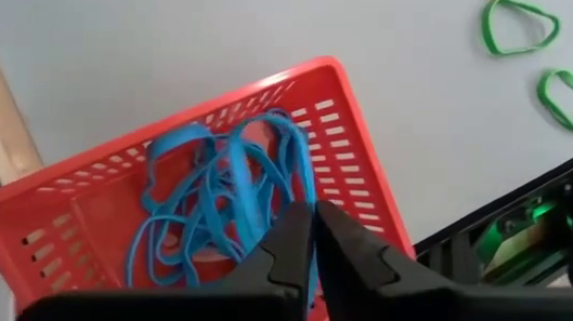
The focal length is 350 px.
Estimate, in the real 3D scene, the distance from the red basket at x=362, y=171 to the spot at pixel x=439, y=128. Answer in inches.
4.3 in
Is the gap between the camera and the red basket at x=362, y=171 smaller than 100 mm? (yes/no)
No
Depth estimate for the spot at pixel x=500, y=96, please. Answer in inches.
10.6 in
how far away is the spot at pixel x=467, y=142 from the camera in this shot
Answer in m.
0.260 m
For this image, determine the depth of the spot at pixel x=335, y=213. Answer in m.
0.094 m
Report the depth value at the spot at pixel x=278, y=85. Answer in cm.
15.8 cm
